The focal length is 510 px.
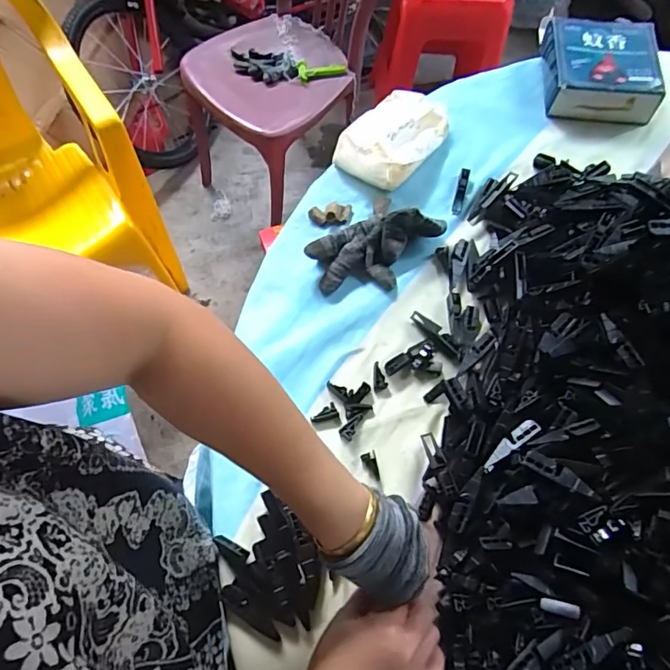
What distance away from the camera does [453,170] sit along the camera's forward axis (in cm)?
67.8

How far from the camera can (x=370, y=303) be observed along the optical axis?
23.43 inches

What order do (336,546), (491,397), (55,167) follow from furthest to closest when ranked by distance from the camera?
1. (55,167)
2. (491,397)
3. (336,546)

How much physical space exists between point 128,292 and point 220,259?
4.604 ft

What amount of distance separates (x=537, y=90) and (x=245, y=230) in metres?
1.092

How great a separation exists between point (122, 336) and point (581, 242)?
493 mm

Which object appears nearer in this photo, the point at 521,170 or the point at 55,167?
the point at 521,170

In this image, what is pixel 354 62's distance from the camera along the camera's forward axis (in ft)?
4.394

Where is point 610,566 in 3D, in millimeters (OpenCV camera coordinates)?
(210, 177, 390)

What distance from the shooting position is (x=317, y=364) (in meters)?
0.561

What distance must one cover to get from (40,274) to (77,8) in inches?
71.45

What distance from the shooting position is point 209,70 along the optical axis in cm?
134.4

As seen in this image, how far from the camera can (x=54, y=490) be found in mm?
277

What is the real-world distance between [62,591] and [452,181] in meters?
0.614

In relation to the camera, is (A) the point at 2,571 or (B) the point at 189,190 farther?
(B) the point at 189,190

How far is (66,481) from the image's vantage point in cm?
28.2

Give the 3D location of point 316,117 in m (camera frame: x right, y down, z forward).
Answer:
(-0.048, -0.553, 1.312)

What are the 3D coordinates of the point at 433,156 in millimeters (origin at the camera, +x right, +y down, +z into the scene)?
(131, -237, 685)

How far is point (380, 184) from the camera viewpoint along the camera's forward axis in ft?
2.128

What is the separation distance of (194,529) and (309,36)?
4.530ft

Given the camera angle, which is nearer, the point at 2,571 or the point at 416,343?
the point at 2,571

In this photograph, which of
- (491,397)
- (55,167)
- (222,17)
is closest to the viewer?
(491,397)

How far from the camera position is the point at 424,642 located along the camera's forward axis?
1.325ft
